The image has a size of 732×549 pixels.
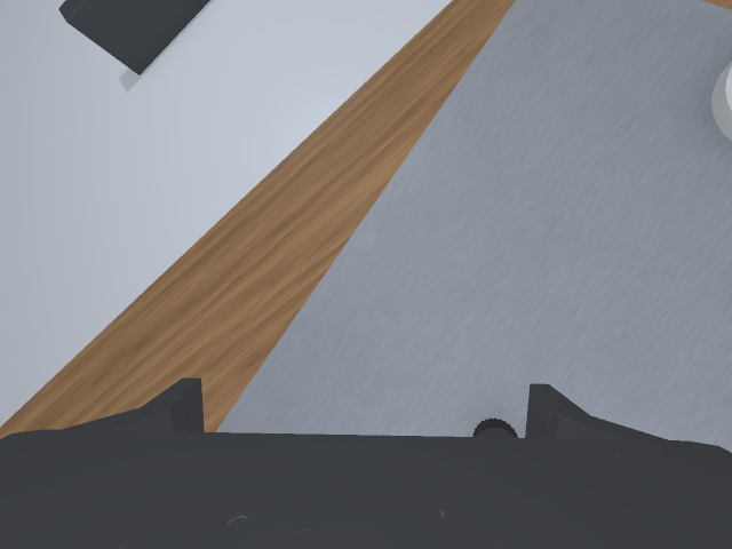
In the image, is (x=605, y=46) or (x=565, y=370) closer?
(x=565, y=370)

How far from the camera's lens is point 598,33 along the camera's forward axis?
30.8 cm

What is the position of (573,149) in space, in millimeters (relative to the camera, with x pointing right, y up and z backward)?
(167, 101, -302)

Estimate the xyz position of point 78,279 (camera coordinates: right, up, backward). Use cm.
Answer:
(-105.1, -1.9, -137.2)

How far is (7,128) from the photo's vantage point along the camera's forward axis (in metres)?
1.607

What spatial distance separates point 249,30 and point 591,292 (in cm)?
143.9

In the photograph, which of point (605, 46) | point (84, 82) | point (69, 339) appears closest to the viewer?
point (605, 46)

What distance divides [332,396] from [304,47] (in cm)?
123.3

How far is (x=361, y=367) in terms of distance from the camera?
0.329 meters

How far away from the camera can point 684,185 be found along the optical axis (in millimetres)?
277

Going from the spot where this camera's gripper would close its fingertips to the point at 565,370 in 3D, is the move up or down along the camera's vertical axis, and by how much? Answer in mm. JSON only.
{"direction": "down", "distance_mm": 33}

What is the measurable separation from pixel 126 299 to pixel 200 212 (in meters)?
0.404

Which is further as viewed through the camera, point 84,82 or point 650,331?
point 84,82

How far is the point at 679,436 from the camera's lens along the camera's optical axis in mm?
258

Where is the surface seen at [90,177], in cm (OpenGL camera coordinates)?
(-104.2, 36.6, -142.2)

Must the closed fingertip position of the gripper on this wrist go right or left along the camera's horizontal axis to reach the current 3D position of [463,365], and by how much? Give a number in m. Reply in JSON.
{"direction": "right", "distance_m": 0.080}

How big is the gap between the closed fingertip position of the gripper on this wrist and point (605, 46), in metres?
0.357

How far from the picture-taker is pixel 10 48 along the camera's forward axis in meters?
1.674

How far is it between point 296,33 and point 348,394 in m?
1.290

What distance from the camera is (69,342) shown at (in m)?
1.345

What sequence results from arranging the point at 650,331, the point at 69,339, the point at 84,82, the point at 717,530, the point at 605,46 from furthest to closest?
the point at 84,82
the point at 69,339
the point at 605,46
the point at 650,331
the point at 717,530

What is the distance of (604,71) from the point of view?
11.93 inches

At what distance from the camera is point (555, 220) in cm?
29.9

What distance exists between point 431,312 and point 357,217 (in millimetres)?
111

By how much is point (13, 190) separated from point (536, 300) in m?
2.050

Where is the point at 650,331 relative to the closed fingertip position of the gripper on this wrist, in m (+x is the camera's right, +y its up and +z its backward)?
(0.206, -0.002, -0.164)

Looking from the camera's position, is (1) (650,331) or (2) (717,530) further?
(1) (650,331)
